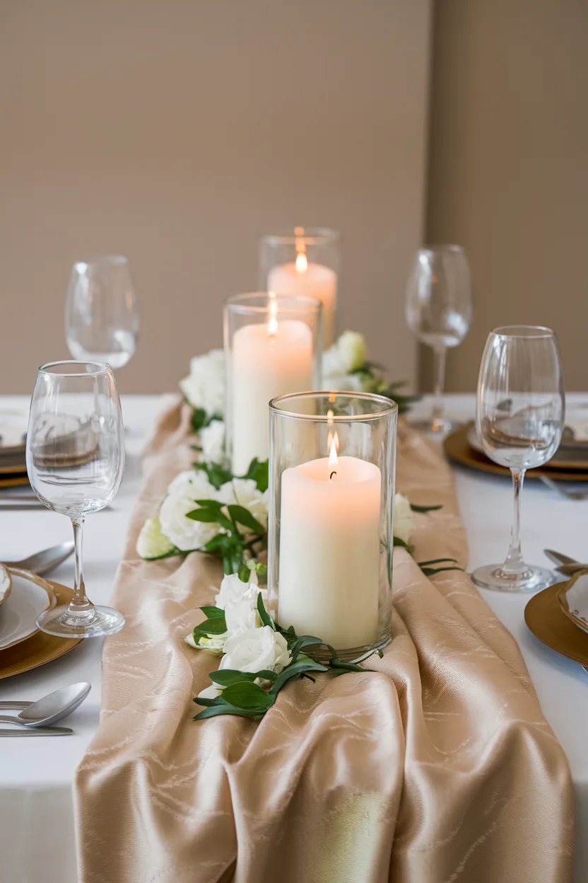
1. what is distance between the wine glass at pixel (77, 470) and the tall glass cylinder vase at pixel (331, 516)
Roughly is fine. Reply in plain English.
About 20 cm apart.
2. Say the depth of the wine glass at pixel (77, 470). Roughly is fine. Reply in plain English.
The depth is 112 cm.
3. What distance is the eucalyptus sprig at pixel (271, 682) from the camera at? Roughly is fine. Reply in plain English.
Its depth is about 105 cm.
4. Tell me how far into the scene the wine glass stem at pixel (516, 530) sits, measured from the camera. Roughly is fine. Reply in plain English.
Maybe 131 cm.
